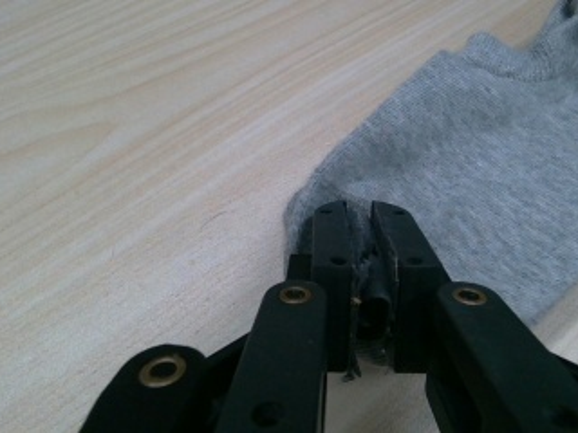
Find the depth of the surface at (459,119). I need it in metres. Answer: Close to 0.125 metres.
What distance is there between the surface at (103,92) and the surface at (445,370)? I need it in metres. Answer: Approximately 0.160 metres.
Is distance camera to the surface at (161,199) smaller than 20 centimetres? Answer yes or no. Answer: yes
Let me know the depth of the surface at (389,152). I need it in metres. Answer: Looks like 0.118 metres.
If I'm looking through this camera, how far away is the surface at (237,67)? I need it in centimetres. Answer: It's roughly 16.7 centimetres from the lens.
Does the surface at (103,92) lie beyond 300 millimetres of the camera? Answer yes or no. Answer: no
